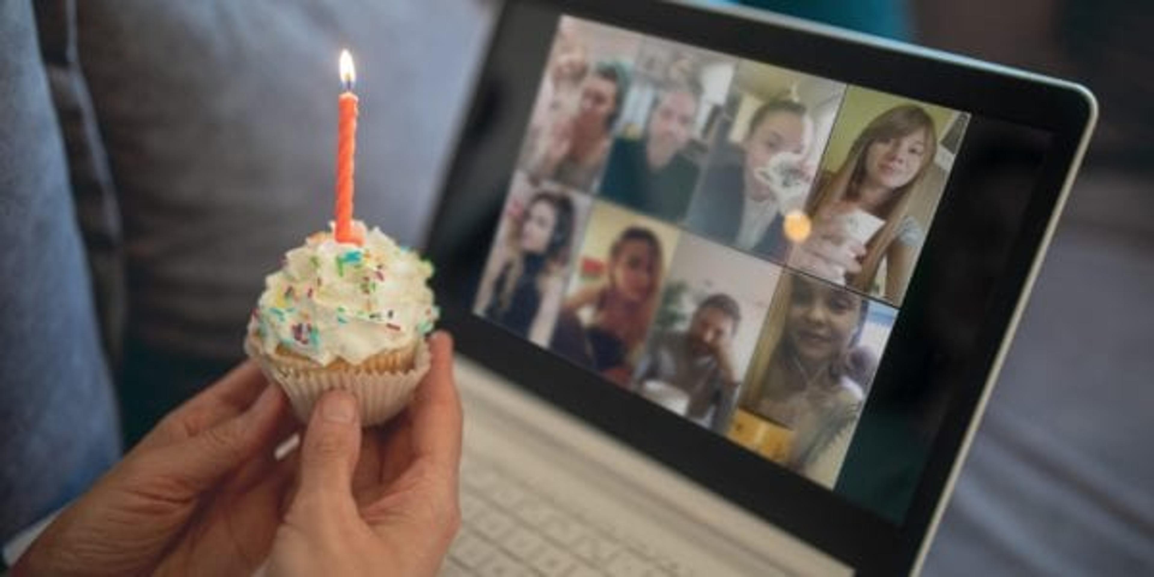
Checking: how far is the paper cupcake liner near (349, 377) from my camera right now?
about 451 millimeters
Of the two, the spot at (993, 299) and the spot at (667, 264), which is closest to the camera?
the spot at (993, 299)
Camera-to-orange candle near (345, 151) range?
about 436 millimeters
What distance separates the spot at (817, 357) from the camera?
about 465 millimeters
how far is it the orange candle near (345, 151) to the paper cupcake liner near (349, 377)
about 87 millimeters
